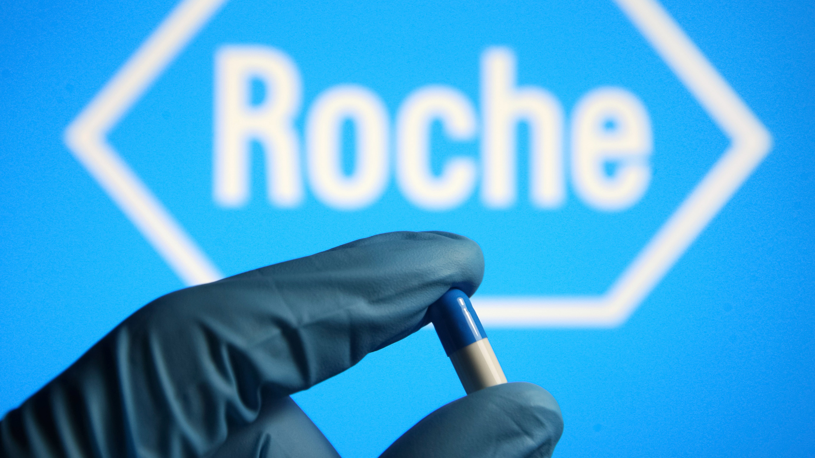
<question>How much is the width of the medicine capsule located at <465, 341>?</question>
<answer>0.8 centimeters</answer>
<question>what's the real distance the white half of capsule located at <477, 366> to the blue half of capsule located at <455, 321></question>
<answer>0.9 centimeters</answer>
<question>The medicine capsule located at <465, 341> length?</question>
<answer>1.8 centimeters</answer>
